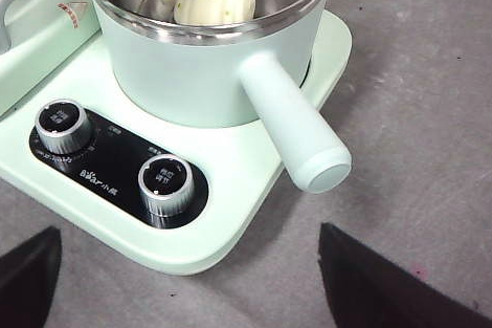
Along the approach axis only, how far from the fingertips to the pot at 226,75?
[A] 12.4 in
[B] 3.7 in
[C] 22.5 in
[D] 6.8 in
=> [D]
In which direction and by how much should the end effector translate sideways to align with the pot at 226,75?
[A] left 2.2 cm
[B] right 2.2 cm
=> [B]
